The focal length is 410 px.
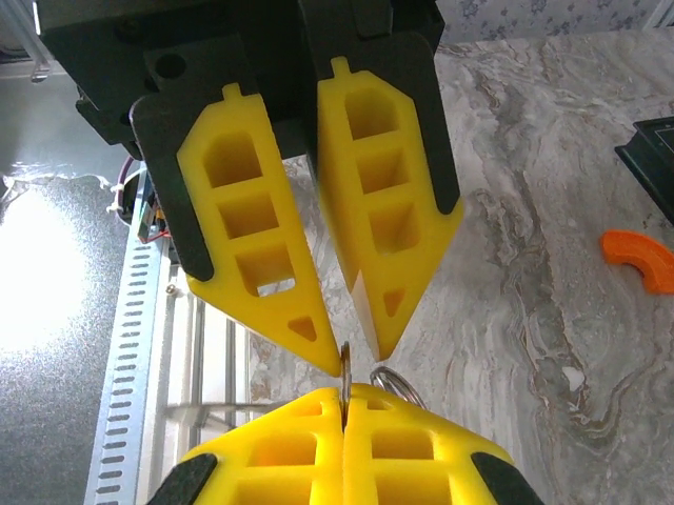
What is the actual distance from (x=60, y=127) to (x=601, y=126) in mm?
720

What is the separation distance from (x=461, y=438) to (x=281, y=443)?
3.1 centimetres

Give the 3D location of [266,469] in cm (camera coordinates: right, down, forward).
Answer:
(-1.1, 3.2, 6.0)

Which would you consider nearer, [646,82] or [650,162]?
[650,162]

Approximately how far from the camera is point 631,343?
1.263 ft

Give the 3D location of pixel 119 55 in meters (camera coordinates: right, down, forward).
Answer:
(-0.048, -0.043, 0.089)

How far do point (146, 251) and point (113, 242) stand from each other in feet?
0.139

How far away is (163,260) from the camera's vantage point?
43.5 centimetres

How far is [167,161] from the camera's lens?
8.3cm

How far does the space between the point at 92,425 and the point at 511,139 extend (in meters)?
0.556

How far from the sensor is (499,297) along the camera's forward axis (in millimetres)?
411

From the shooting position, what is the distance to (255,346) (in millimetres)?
386

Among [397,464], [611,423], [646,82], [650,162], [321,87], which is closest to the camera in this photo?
[397,464]

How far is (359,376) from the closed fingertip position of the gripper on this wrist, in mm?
289

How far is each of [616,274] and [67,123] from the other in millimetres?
692

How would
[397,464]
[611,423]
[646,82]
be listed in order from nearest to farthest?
[397,464], [611,423], [646,82]

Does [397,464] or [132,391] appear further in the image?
[132,391]

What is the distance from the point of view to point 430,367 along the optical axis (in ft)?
1.229

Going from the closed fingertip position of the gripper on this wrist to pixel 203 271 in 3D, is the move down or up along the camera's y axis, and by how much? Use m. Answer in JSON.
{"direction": "up", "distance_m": 0.032}

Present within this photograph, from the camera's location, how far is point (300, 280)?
0.086 m

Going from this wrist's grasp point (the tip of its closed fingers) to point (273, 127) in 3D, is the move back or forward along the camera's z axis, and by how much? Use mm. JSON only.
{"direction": "forward", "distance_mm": 33}

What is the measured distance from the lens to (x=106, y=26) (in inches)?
3.24

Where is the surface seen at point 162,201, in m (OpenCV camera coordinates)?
(-0.036, -0.010, 0.083)

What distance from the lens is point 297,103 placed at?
0.400 feet

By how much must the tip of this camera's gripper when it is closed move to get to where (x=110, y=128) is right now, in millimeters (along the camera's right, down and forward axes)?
(-63, -69, 18)

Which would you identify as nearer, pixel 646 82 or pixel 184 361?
pixel 184 361

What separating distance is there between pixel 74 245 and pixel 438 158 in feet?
1.551
